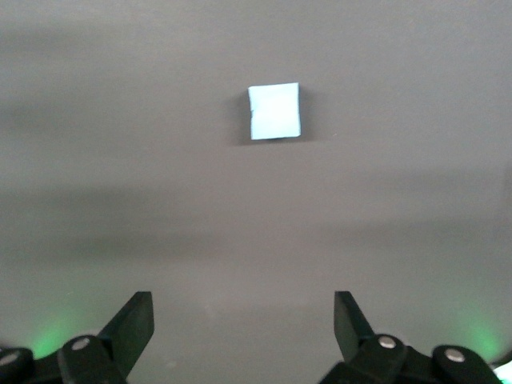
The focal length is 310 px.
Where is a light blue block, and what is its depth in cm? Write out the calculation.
Position in the image: (274, 103)
Edge pixels: (273, 85), (276, 138)
Span in pixels = sqrt((276 - 273)**2 + (138 - 85)**2) = 53 px
Physical span ~ 6.4 cm
Distance from the camera = focal length * physical span / span in pixels = 310 * 6.4 / 53 = 37.4 cm
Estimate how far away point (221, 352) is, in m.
0.566
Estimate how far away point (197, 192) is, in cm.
46.3
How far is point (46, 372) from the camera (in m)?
0.100
